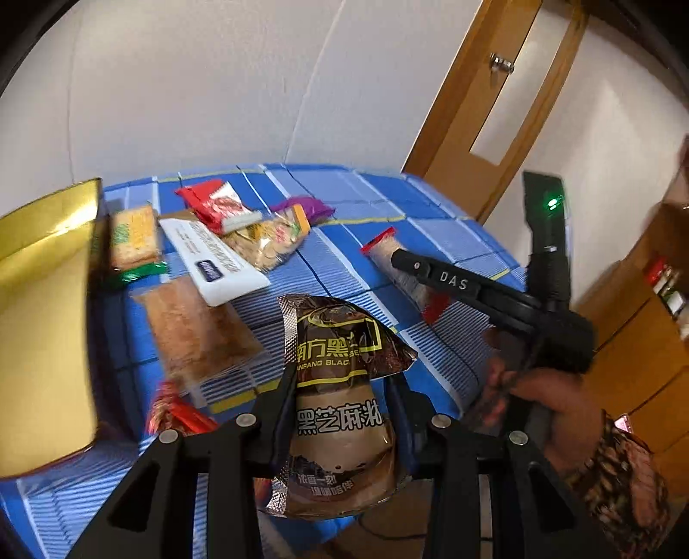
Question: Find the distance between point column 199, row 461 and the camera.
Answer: approx. 0.062 m

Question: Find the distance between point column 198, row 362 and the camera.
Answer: approx. 0.146 m

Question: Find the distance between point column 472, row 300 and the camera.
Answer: approx. 0.136 m

